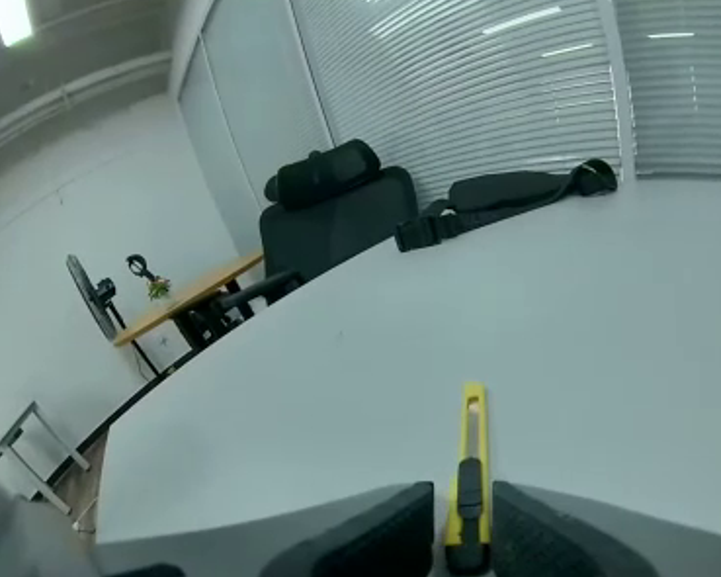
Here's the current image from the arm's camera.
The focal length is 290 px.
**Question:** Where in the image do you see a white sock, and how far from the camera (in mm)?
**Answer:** I can't answer that: there isn't a white sock in the photo.

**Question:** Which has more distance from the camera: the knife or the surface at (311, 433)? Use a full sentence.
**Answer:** Comparing the surface at (311, 433) with the knife, the object at greater depth is the surface at (311, 433).

